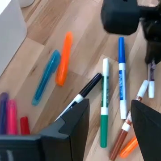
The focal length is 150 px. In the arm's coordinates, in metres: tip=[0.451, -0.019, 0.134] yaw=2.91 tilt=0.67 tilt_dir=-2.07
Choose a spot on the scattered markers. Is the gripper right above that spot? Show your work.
Scattered markers: pixel (90, 85)
Going straight down, the gripper lands at: (91, 116)
Gap right in the picture ≈ -0.004 m
Gap up in the picture ≈ 0.046 m
Picture right, in the arm's axes = (cos(yaw), sin(yaw)) = (cos(2.91), sin(2.91)) = (-0.973, 0.230)
Picture up, in the arm's axes = (-sin(yaw), cos(yaw)) = (-0.230, -0.973)
Move = gap right * picture right + gap up * picture up = -0.004 * (-0.973, 0.230) + 0.046 * (-0.230, -0.973) = (-0.007, -0.046) m
New position = tip + move = (0.451, -0.019) + (-0.007, -0.046) = (0.444, -0.065) m
Length of the move = sqrt((-0.007)^2 + (-0.046)^2) = 0.047 m
Lined up (within 0.02 m)? 0.047 >= 0.02, so no
